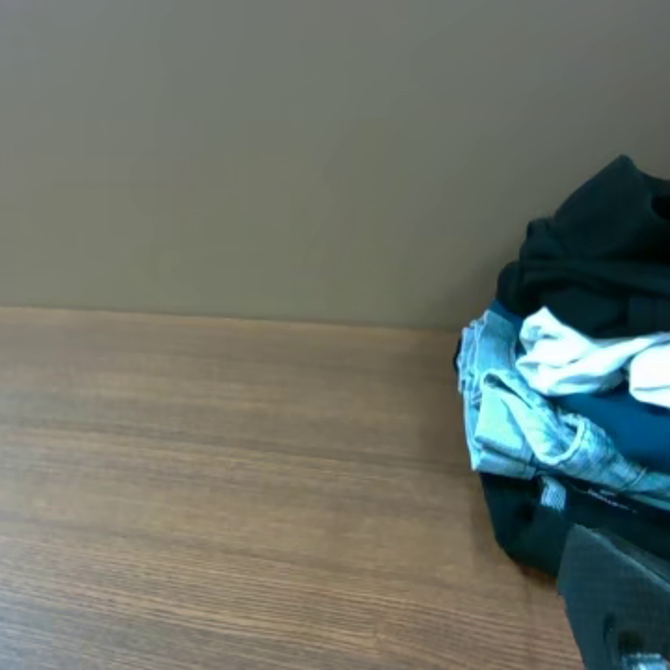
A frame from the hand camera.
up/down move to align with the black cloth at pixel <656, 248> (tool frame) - down by 30 mm
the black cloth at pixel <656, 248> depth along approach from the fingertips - 271 mm
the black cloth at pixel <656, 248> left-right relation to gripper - right
